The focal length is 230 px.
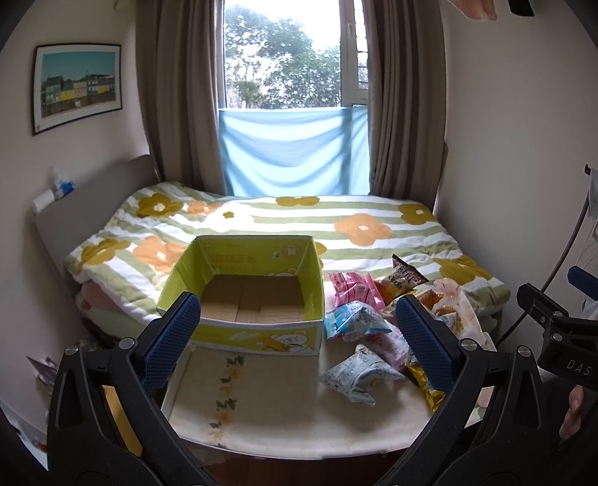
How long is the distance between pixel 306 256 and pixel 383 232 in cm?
69.6

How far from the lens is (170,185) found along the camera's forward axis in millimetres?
1438

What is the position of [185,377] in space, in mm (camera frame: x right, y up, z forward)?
(-227, -274, 369)

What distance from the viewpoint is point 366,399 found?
305 millimetres

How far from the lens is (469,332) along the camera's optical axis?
16.21 inches

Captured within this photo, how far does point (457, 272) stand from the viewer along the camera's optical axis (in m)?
0.76

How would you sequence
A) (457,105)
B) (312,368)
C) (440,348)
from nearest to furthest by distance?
(440,348)
(312,368)
(457,105)

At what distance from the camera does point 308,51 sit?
4.005ft

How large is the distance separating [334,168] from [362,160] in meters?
0.22

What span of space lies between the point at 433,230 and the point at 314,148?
3.277 ft

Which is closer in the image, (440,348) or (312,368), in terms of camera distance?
(440,348)

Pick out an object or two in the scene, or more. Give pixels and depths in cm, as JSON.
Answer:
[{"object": "counter", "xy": [284, 417], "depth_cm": 31.8}]

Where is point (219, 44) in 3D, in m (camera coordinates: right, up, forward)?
(-0.574, 1.394, 1.118)

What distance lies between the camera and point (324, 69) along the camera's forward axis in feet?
4.25

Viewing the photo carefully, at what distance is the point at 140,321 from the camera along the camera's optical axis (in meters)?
0.66

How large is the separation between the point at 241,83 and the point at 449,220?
1.74 meters

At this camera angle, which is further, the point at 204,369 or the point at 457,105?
the point at 457,105

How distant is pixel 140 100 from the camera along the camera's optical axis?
1146 mm
